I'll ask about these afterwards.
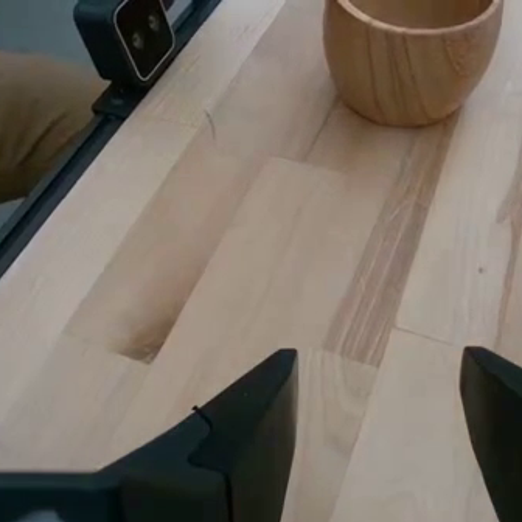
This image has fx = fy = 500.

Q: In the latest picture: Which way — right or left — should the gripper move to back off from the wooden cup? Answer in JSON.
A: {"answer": "left"}
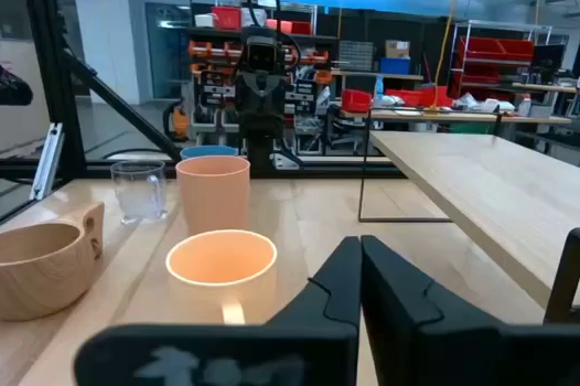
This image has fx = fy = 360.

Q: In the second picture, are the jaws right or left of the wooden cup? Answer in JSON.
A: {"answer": "right"}
